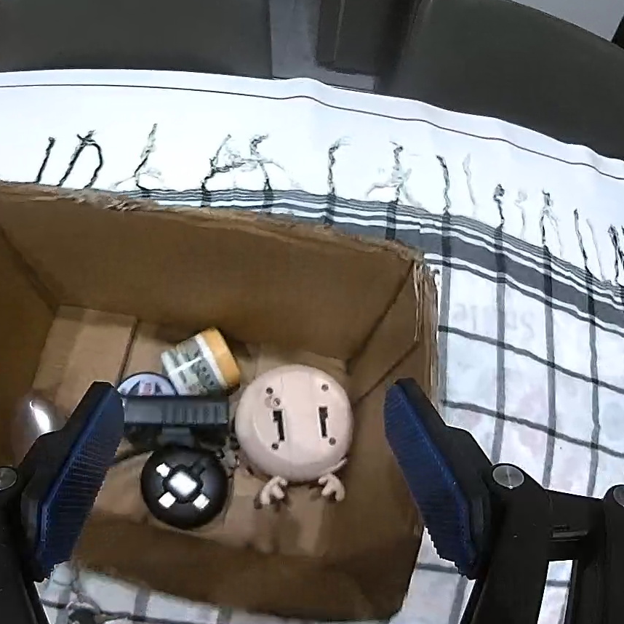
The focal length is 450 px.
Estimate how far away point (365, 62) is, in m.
1.530
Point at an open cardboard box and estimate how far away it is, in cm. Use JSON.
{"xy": [172, 278], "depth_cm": 24.3}
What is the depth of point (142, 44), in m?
0.472
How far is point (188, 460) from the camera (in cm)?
24.6
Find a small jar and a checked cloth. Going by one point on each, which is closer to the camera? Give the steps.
Small jar: pixel (203, 361), depth ≈ 26.3 cm
Checked cloth: pixel (572, 350), depth ≈ 30.8 cm
Comparison: 26.3 < 30.8
Closer to the camera: small jar
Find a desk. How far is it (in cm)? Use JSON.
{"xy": [318, 103], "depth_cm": 44.3}
